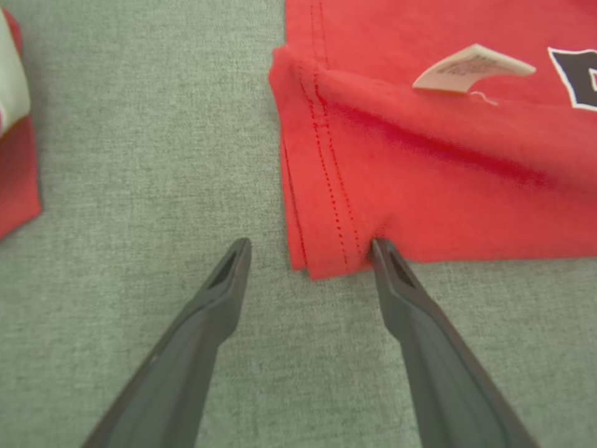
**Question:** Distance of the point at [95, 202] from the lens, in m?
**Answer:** about 0.104 meters

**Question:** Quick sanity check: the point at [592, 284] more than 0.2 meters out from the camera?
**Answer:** nope

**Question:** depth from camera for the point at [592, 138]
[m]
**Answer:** about 0.117 meters

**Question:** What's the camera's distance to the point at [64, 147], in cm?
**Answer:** about 10.9 centimeters

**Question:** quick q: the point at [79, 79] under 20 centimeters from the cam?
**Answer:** yep

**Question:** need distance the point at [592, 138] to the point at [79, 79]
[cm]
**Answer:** about 21.1 centimeters

